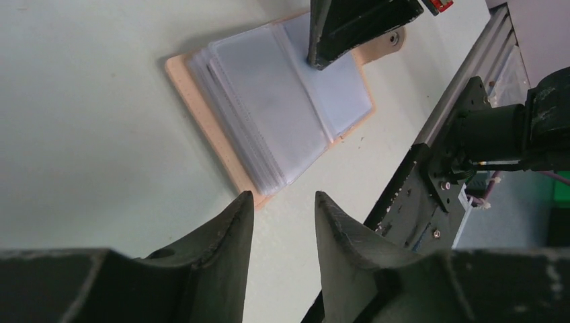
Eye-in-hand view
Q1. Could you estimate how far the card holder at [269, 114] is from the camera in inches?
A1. 7.3

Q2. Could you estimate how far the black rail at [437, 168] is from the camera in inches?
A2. 12.5

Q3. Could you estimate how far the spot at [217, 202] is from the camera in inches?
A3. 7.1

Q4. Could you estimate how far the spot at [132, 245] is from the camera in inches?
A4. 5.9

